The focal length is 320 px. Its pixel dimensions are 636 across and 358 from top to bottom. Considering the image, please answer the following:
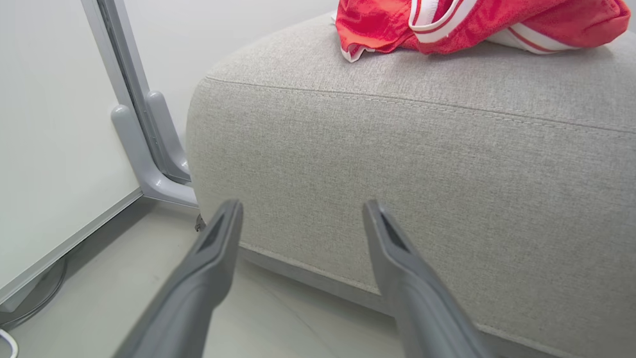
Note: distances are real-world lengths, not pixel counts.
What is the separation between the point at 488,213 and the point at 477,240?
28mm

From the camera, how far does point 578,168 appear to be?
222mm

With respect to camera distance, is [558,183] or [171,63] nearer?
[558,183]

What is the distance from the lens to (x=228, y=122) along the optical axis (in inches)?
13.39

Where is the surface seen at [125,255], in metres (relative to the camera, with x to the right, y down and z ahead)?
(-0.364, 0.145, 0.577)

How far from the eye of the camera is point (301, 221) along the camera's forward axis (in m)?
0.349

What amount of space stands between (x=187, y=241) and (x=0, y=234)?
275mm

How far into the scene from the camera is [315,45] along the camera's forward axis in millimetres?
351

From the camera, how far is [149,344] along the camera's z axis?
0.058 metres

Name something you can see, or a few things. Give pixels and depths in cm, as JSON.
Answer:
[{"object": "clothing", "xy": [466, 9], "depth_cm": 26.0}]

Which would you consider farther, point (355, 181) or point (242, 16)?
point (242, 16)

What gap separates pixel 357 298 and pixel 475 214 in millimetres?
208

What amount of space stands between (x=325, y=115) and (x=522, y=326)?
0.274 metres

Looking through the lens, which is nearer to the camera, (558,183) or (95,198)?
(558,183)

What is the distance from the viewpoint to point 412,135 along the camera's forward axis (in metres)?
0.263

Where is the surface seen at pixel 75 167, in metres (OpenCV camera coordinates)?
(-0.396, -0.020, 0.497)

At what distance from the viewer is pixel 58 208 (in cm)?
48.2

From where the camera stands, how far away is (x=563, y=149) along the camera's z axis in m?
0.225
